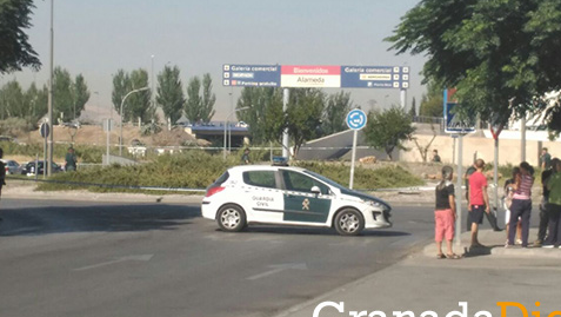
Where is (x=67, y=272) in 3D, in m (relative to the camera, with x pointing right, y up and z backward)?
(-3.25, -1.74, -16.16)

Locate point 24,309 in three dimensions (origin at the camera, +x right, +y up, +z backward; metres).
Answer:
(-2.99, -1.75, -12.33)

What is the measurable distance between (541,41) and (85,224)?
42.9ft

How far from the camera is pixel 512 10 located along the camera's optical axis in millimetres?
18807

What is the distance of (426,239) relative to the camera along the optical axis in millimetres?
23877

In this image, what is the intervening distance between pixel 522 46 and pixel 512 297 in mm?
7042

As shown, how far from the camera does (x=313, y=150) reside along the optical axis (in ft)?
251

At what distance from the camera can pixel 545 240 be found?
20945mm

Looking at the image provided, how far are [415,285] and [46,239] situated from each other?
998 centimetres

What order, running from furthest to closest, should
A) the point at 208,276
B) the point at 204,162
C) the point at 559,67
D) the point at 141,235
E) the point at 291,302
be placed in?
the point at 204,162
the point at 141,235
the point at 559,67
the point at 208,276
the point at 291,302

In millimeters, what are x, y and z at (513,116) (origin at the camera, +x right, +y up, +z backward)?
(4840, 881, -22157)

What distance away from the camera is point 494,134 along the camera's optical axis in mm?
24461

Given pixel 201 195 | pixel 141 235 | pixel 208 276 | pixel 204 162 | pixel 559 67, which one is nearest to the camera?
pixel 208 276

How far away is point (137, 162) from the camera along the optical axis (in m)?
62.8

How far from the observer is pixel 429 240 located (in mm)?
23597

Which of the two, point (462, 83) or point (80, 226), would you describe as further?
point (80, 226)

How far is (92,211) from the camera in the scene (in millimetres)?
31912

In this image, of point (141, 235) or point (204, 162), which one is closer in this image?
point (141, 235)

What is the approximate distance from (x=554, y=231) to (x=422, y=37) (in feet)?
15.6

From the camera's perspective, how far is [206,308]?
12.9 m

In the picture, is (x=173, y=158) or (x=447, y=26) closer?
(x=447, y=26)

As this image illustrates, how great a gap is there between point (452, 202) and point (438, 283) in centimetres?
381

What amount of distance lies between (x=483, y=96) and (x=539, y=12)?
2.13 m
